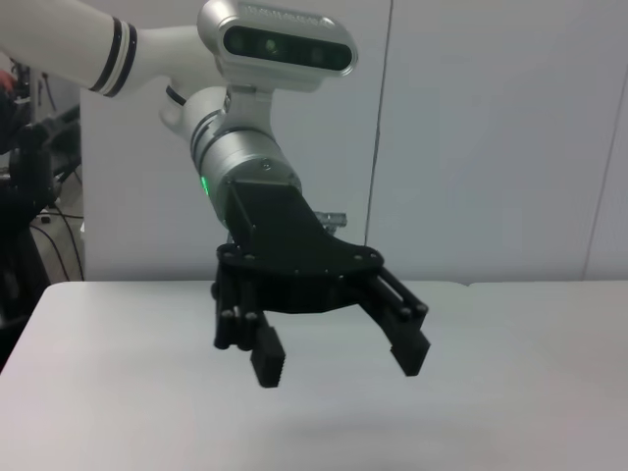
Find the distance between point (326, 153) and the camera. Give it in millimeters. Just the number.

832

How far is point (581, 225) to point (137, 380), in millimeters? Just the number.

732

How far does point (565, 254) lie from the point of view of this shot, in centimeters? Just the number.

98

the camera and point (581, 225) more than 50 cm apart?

Yes

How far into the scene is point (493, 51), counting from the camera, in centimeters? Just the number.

84

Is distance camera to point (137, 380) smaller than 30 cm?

No

